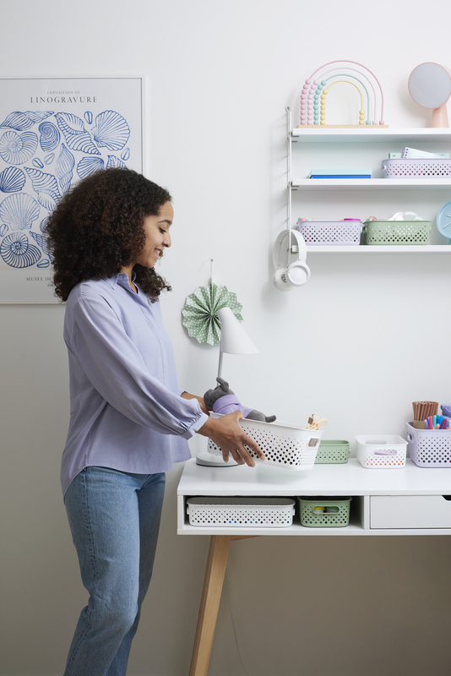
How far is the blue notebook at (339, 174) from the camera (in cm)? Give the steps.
Edge pixels: (309, 174), (371, 174)
Actual size ≈ 20.8 cm
Size in pixels = 371 - 309 = 62 px
Focal length ≈ 520 px
Depth = focal length * actual size / size in pixels = 520 * 20.8 / 62 = 174.5 cm
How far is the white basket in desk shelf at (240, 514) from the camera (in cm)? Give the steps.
Edge pixels: (186, 512), (294, 512)
Actual size ≈ 30.8 cm
Size in pixels = 294 - 186 = 108 px
Depth = focal length * actual size / size in pixels = 520 * 30.8 / 108 = 148.3 cm
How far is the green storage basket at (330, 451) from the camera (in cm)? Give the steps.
Edge pixels: (317, 451), (349, 451)
Actual size ≈ 11.1 cm
Size in pixels = 349 - 317 = 32 px
Depth = focal length * actual size / size in pixels = 520 * 11.1 / 32 = 180.4 cm
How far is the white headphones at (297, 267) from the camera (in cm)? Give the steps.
Edge pixels: (289, 229), (290, 289)
Actual size ≈ 20.1 cm
Size in pixels = sqrt((290 - 289)^2 + (289 - 229)^2) = 60 px
Depth = focal length * actual size / size in pixels = 520 * 20.1 / 60 = 174.2 cm
